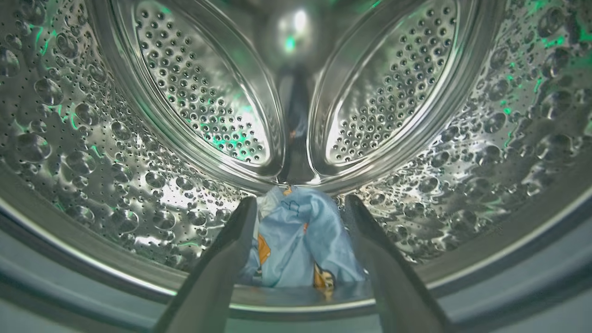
[request] Compute the depth of pixel <456, 22> in camera coordinates. I need it in m. Number only.
[reply] 0.255
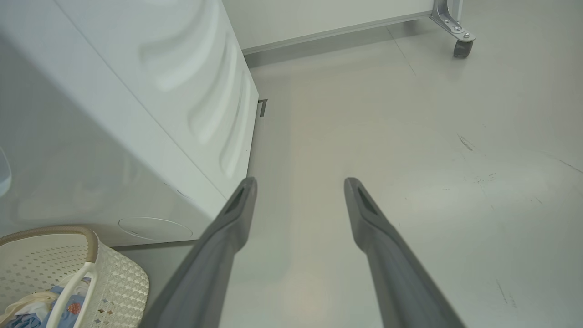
[request] Compute the depth of the basket @ <119, 273> in camera coordinates. I need it in m. Number only.
[reply] 0.333
